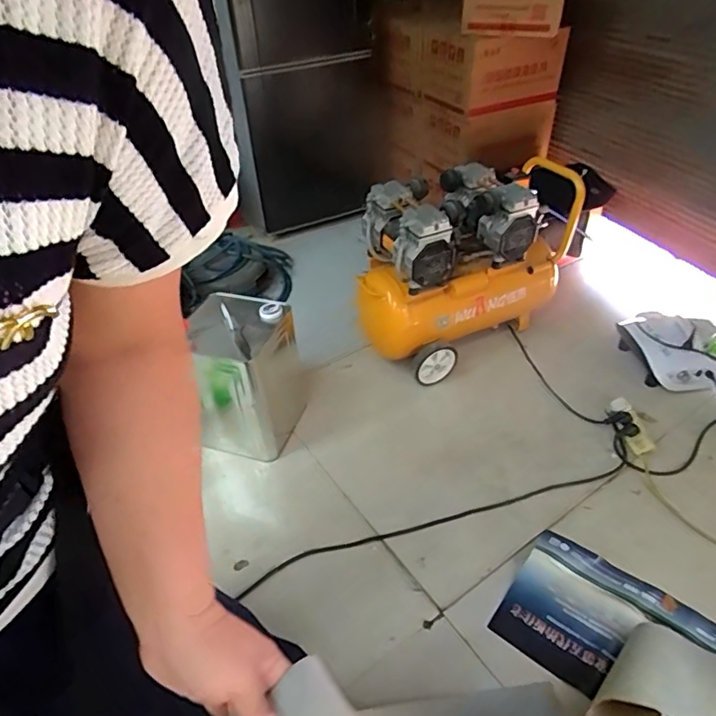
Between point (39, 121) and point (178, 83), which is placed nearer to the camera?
point (39, 121)

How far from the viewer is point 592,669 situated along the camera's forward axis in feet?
3.148

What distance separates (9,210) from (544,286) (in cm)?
157.1

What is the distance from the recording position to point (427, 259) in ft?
4.444

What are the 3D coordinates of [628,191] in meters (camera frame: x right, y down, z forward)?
(0.964, -0.595, 1.872)

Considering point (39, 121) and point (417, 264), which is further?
point (417, 264)

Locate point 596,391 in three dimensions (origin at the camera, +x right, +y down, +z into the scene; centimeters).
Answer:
(67.0, 9.5, 147.5)

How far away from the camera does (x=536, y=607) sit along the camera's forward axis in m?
1.054

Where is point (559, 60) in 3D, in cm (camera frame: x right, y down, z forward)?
(74.9, -110.3, 194.8)

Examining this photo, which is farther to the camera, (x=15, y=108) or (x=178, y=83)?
(x=178, y=83)

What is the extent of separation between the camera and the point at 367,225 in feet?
4.798

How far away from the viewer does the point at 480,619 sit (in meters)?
1.046

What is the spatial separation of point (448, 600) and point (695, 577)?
0.509 meters

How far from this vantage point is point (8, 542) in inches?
12.96

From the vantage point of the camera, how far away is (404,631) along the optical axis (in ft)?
3.432

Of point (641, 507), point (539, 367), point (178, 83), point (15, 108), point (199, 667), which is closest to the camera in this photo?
point (15, 108)

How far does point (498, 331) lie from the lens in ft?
5.546

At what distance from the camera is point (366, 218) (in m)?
1.455

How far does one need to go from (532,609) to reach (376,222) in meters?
0.995

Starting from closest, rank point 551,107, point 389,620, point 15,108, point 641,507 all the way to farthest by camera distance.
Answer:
point 15,108
point 389,620
point 641,507
point 551,107

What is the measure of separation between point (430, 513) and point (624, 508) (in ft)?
1.454

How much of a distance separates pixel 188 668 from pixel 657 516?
3.860 ft

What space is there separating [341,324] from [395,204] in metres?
1.162
